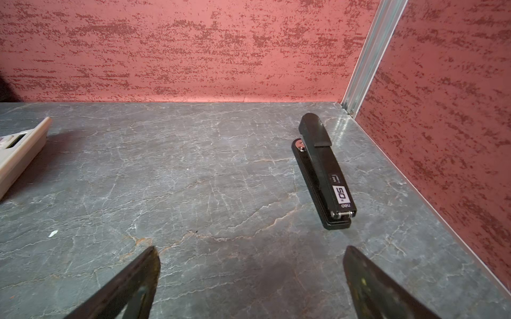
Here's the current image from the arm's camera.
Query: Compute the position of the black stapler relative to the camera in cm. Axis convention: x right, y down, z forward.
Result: (8.3, 1.0, 22.4)
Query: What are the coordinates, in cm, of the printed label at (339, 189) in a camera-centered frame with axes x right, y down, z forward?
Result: (9.8, 3.5, 20.1)
